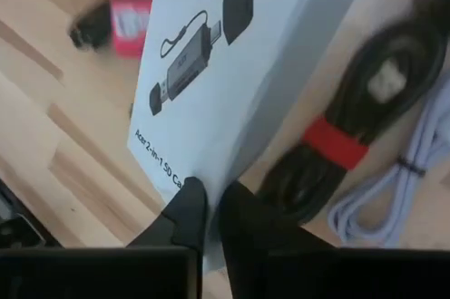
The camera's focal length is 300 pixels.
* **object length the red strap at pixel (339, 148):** 32 mm
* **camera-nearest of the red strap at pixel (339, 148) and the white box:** the white box
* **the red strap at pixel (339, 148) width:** 15 mm
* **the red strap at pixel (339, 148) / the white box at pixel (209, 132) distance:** 89 mm
